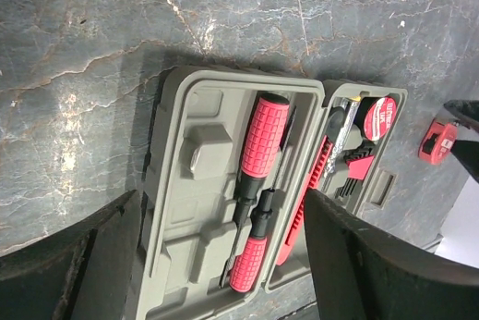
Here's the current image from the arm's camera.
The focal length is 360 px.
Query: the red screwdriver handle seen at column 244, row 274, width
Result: 21 mm.
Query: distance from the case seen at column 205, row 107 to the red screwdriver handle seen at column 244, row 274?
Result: 149 mm.
